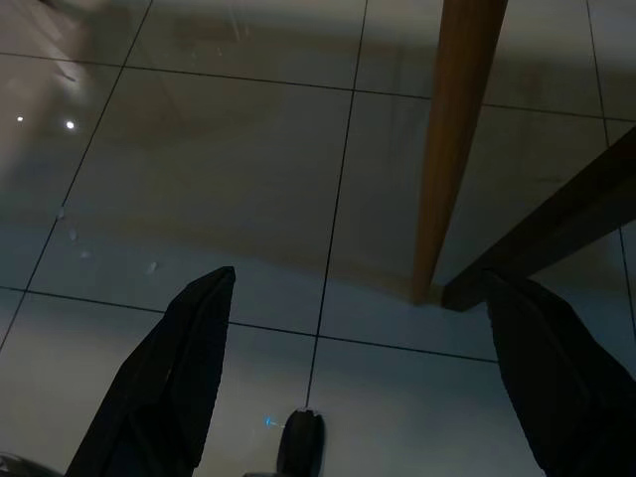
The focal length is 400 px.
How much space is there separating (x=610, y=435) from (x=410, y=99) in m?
0.926

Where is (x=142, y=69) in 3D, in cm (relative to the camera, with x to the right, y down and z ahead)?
(-41.8, -39.2, 95.6)

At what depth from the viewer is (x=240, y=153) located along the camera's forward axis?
87.5cm

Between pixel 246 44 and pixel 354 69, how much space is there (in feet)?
0.882

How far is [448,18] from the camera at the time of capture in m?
0.310

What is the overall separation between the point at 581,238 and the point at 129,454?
42.5cm

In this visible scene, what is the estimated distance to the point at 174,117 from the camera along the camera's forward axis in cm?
90.7

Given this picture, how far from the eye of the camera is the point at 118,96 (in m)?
0.932

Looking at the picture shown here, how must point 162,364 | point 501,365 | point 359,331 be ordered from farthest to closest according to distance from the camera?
point 359,331, point 501,365, point 162,364

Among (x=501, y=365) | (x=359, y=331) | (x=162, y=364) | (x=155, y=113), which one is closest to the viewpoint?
(x=162, y=364)

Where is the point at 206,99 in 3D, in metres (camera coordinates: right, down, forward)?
(-0.256, -0.307, 0.922)

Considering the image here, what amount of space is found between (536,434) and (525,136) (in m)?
0.914

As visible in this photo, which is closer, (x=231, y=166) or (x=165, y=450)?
(x=165, y=450)

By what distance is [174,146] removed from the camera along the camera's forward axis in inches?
34.80

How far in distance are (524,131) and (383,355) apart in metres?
0.571

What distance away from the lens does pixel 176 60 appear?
3.151 feet

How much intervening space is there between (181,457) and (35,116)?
1.098 m

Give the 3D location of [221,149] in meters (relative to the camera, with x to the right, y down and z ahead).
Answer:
(-0.211, -0.183, 0.878)

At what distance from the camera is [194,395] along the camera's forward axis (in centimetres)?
7.8

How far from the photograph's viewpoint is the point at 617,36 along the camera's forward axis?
0.943 m

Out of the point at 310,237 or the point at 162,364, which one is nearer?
the point at 162,364

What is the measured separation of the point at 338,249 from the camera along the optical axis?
2.596 ft

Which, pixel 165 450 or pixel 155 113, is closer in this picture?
pixel 165 450
